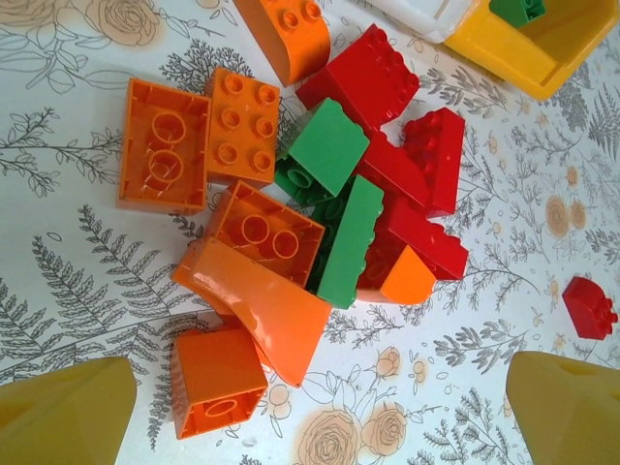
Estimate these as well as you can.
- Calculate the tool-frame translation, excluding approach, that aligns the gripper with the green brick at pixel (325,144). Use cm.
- The gripper should go 0.4 centimeters right and 3.2 centimeters up.
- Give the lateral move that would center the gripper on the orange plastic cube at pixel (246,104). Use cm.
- Should be 3.3 centimeters left.
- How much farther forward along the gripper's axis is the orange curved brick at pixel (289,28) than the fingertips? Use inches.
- Roughly 5.6 inches ahead of the tips.
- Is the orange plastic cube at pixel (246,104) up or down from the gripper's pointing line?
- It's up in the gripper's frame.
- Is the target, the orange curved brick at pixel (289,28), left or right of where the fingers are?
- Left, as far as I can tell.
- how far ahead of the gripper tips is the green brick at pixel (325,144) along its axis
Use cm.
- 10.9 centimeters in the pointing direction.
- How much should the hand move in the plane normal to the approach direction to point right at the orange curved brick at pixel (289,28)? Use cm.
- Go 1.4 centimeters left and 8.2 centimeters up.
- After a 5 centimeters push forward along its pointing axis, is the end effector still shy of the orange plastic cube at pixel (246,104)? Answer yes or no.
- yes
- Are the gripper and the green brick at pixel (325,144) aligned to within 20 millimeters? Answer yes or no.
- no
